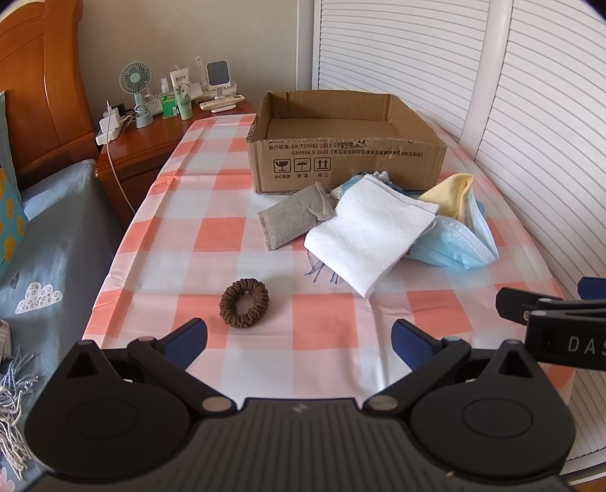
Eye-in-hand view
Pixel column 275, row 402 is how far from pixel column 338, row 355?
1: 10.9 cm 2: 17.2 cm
2

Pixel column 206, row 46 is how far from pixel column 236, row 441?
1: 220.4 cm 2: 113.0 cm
2

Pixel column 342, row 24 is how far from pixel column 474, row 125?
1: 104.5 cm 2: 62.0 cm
2

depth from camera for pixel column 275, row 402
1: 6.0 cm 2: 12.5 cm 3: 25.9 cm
1

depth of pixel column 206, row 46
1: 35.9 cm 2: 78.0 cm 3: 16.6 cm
2

